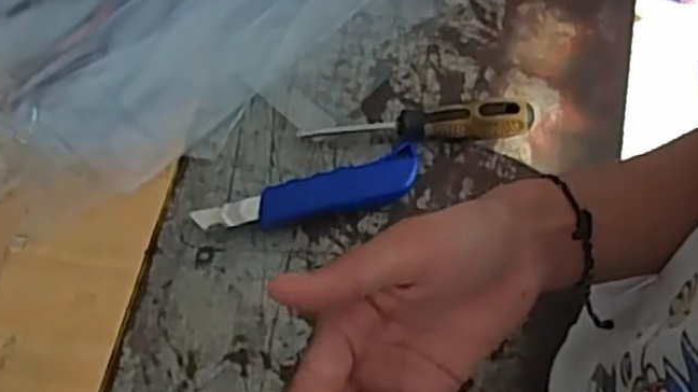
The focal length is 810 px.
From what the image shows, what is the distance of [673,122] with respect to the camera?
1.777m

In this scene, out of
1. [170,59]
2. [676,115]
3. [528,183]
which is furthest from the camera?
[676,115]

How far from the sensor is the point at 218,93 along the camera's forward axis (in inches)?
26.44

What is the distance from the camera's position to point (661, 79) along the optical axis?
1.749 m

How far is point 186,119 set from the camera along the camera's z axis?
0.664 m

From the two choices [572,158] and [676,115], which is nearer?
[572,158]

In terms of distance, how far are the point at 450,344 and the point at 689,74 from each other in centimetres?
159.0

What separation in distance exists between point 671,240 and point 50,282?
44.3cm

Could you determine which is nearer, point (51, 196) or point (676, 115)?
point (51, 196)

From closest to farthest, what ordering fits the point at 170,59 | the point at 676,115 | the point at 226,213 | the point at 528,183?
the point at 528,183 → the point at 226,213 → the point at 170,59 → the point at 676,115

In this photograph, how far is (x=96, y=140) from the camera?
2.164ft

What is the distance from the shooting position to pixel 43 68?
27.07 inches

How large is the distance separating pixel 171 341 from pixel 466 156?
26.8cm

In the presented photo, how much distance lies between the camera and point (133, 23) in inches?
27.61

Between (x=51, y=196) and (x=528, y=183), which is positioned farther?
(x=51, y=196)

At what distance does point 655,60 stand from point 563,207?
1496mm

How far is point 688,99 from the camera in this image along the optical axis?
69.44 inches

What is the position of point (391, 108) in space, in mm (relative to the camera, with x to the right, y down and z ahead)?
(35, -72, 663)

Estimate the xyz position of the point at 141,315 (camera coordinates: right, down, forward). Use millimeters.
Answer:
(-154, 89, 613)

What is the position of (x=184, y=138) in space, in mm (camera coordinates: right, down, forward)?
(-132, -46, 659)

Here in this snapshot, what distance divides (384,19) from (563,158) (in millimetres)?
198

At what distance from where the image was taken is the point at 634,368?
14.26 inches

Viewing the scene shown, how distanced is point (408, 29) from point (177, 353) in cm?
32.9
